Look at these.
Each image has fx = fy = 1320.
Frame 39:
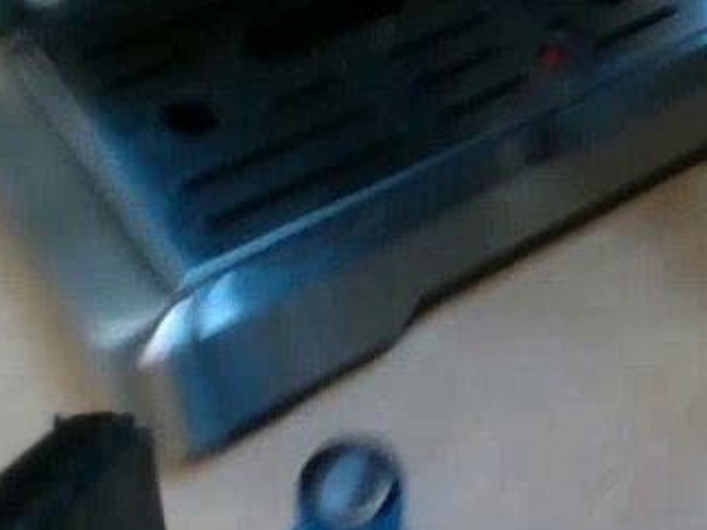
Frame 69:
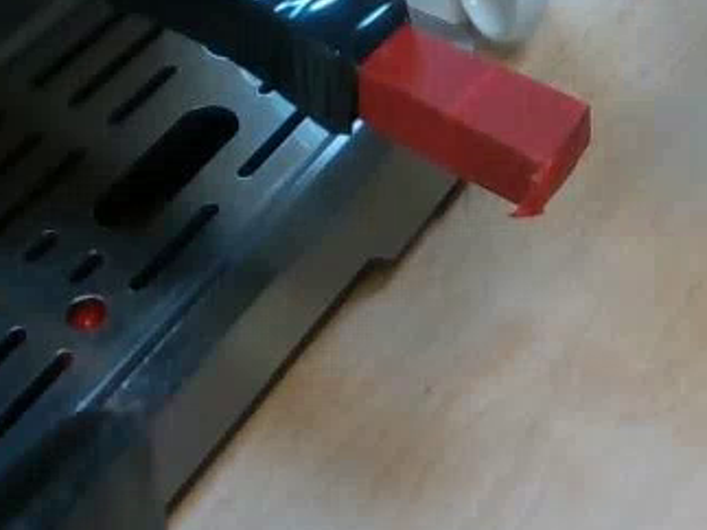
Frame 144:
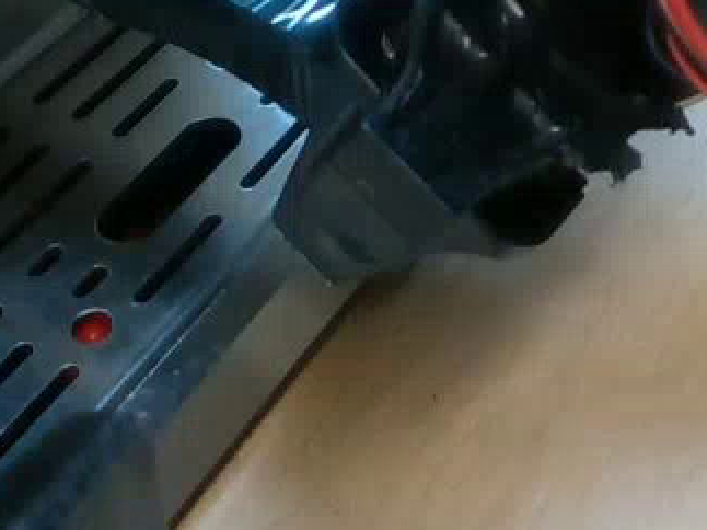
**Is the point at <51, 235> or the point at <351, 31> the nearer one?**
the point at <351, 31>

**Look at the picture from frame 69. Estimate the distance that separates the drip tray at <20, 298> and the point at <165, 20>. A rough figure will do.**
roughly 10cm

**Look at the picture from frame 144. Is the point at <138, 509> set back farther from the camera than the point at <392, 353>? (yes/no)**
no

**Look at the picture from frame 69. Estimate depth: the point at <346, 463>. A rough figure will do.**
roughly 40cm

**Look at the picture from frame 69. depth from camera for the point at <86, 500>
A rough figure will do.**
roughly 11cm

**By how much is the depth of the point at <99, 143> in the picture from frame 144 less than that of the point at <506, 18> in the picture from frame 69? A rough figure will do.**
7cm

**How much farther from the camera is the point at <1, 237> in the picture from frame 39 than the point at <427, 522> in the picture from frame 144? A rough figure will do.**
6cm

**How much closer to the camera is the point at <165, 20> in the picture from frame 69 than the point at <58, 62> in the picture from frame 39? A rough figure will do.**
11cm

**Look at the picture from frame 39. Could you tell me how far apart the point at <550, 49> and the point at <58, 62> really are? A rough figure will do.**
roughly 15cm

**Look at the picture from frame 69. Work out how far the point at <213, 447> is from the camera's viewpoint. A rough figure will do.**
roughly 40cm

